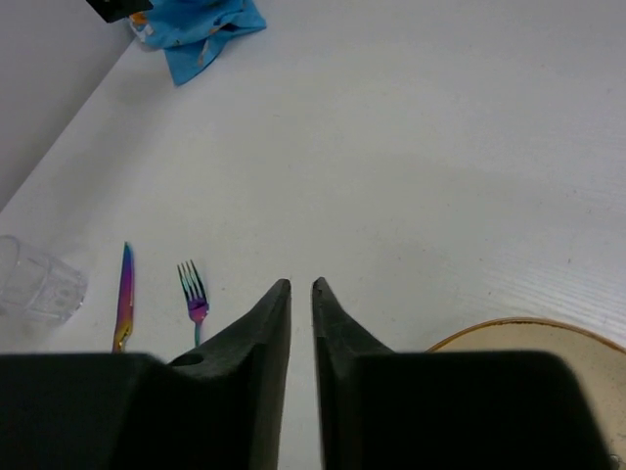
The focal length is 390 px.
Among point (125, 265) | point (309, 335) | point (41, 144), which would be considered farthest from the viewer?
point (41, 144)

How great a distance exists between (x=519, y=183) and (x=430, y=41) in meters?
0.205

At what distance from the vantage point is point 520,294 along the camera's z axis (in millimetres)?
284

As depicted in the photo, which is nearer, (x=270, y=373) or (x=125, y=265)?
(x=270, y=373)

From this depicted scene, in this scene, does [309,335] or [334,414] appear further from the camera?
[309,335]

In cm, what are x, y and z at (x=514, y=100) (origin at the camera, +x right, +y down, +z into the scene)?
(18.4, -12.7, 35.4)

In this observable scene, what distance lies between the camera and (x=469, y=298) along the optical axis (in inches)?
11.62

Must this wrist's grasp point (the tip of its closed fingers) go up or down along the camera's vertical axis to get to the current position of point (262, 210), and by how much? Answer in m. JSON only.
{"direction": "up", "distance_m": 0.048}

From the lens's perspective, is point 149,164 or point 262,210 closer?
point 262,210

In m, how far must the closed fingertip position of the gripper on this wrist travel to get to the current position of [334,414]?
0.099

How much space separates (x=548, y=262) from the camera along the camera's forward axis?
285 mm

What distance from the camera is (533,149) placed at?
0.327m

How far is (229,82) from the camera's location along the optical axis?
52.2 cm

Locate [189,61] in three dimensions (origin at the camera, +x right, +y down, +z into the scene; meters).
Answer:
(-0.190, -0.266, 0.579)

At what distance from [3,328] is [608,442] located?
0.608 meters

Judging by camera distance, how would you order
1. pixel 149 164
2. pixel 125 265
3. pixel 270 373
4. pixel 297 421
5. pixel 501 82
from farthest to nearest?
pixel 149 164
pixel 125 265
pixel 501 82
pixel 297 421
pixel 270 373

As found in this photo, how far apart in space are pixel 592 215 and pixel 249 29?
0.485 metres

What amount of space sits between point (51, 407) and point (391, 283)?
30.4cm

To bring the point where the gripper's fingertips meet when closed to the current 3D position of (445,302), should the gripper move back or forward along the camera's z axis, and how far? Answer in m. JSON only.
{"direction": "forward", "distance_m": 0.151}

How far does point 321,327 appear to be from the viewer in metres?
0.095

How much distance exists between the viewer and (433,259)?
12.51 inches

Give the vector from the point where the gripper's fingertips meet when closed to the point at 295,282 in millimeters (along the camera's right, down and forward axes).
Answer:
(-12, 22, 206)

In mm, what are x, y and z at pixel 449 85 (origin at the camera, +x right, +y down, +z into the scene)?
(135, -153, 387)

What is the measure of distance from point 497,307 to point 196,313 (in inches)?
10.63

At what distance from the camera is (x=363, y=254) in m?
0.343

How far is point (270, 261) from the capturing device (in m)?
0.374

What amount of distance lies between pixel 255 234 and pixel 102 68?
51.1cm
